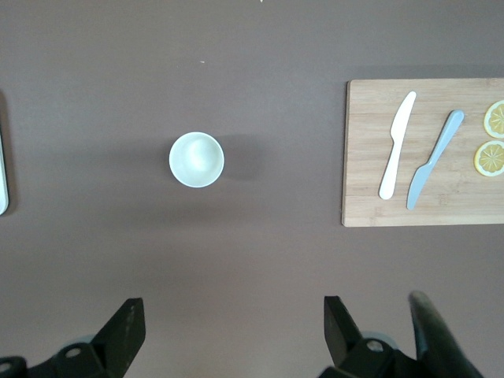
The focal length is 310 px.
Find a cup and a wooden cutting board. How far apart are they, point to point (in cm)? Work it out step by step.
Cup: pixel (197, 155), depth: about 49.3 cm
Wooden cutting board: pixel (457, 196), depth: about 50.7 cm
Gap in the image plane: about 43.9 cm
Depth gap = 50.7 - 49.3 = 1.4 cm
Straight-line distance = sqrt(gap in the image plane^2 + depth gap^2) = sqrt(43.9^2 + 1.4^2) = 43.9 cm
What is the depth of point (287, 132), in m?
0.494
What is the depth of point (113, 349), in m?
0.116
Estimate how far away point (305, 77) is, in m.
0.477
